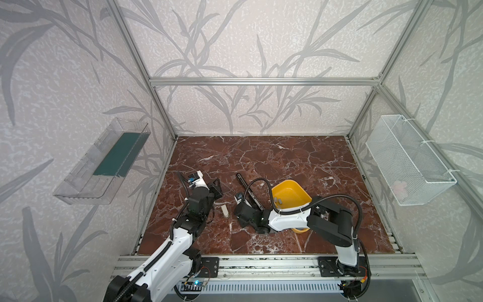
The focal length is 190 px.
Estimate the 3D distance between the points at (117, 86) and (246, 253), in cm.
88.5
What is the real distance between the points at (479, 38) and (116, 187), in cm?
124.1
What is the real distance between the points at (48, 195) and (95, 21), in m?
0.61
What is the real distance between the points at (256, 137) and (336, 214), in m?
0.80
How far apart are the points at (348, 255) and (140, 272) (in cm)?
59.3
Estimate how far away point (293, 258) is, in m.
0.79
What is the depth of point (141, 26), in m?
0.79
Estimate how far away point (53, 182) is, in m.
0.53
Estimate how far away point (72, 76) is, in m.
0.58
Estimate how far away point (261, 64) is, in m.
0.92
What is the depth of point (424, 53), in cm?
74.1
